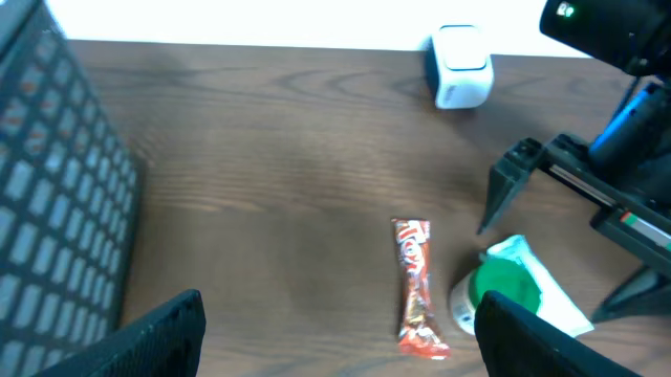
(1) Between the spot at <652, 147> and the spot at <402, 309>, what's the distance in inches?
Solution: 11.4in
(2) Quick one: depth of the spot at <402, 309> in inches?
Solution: 15.8in
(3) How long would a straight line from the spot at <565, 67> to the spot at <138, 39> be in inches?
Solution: 32.0in
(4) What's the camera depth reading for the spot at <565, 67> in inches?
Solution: 25.7in
